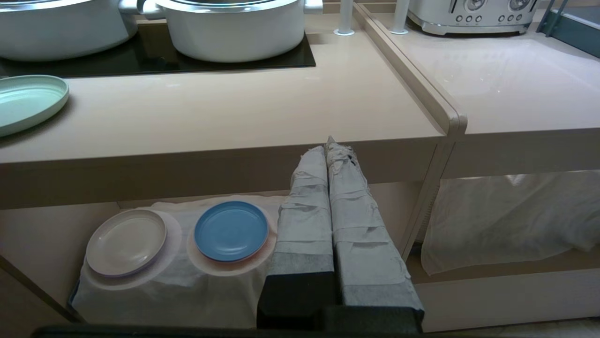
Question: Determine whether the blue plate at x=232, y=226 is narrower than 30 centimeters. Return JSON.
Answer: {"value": true}

